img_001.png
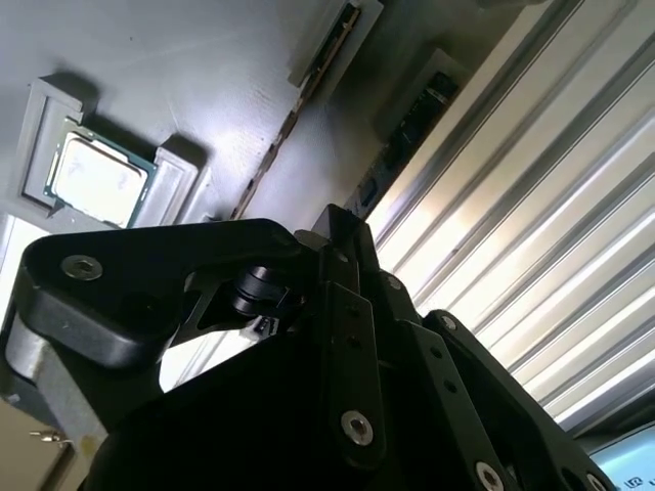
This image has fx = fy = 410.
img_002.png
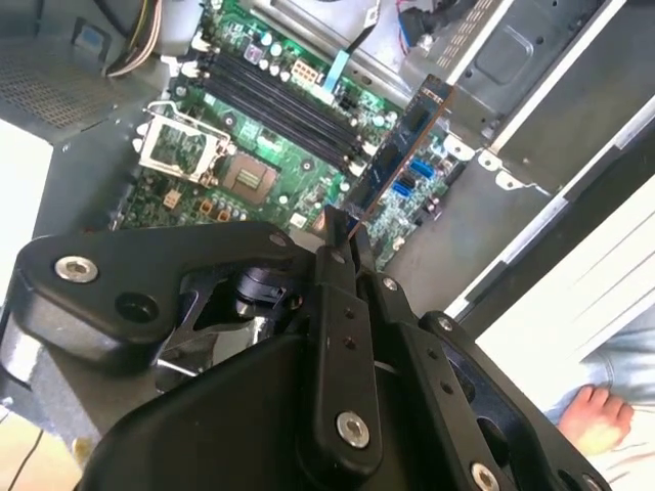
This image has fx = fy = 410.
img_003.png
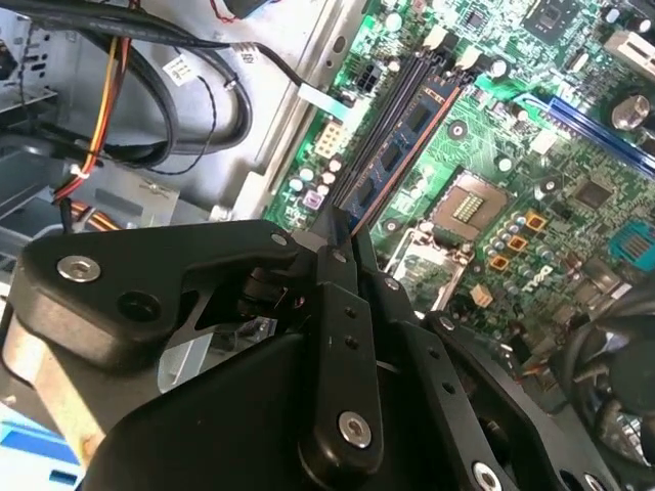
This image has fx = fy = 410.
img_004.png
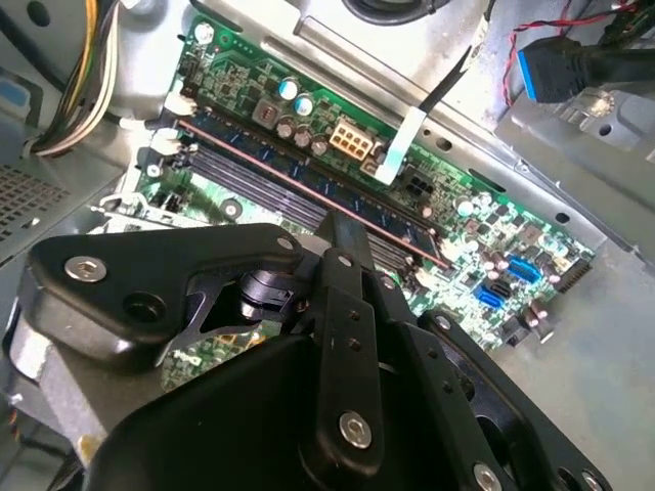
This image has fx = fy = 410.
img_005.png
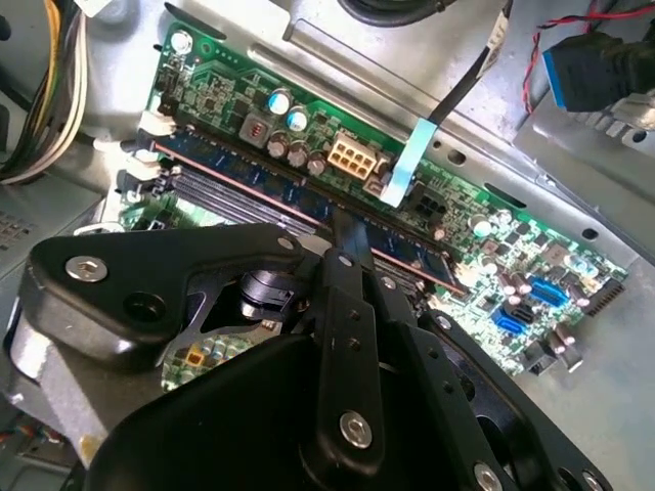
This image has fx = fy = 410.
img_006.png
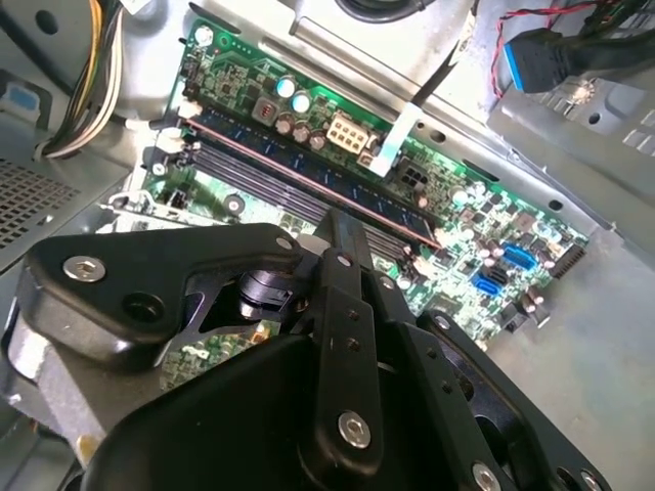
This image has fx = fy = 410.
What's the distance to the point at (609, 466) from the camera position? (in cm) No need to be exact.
Approx. 18 centimeters.
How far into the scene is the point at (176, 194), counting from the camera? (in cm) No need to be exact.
Approx. 22 centimeters.
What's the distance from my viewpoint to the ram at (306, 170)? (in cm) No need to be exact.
Approx. 19 centimeters.
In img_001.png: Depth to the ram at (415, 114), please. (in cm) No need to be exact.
Approx. 15 centimeters.
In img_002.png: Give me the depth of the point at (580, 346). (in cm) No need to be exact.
Approx. 50 centimeters.
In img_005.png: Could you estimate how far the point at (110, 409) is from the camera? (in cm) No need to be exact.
Approx. 6 centimeters.
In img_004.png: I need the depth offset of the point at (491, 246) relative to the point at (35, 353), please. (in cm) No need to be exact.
Approx. 16 centimeters.
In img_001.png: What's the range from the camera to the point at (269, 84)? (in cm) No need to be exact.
Approx. 15 centimeters.
